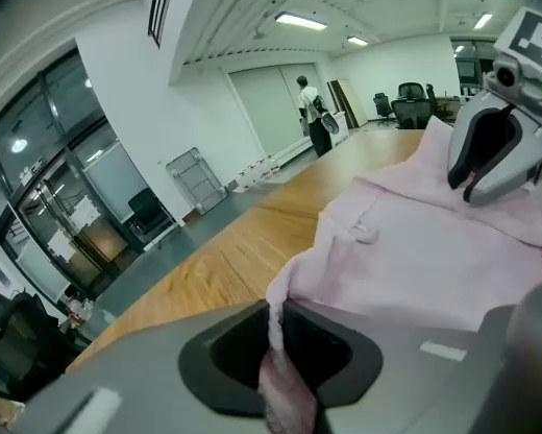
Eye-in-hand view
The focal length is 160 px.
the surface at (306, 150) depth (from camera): 426.7cm.
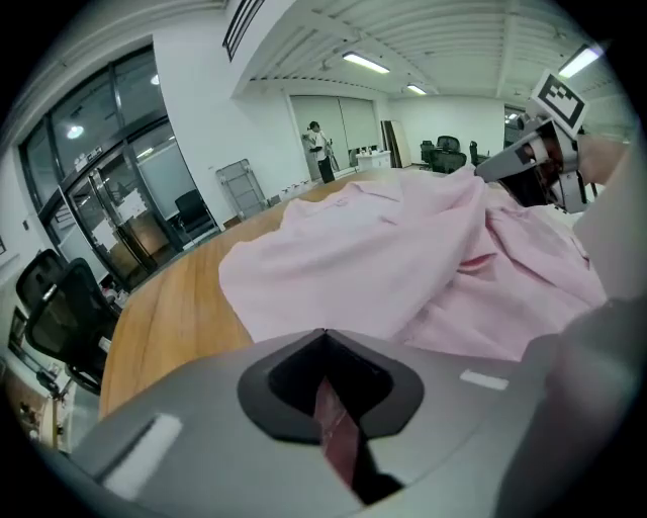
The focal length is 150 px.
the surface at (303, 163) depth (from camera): 331.6cm.
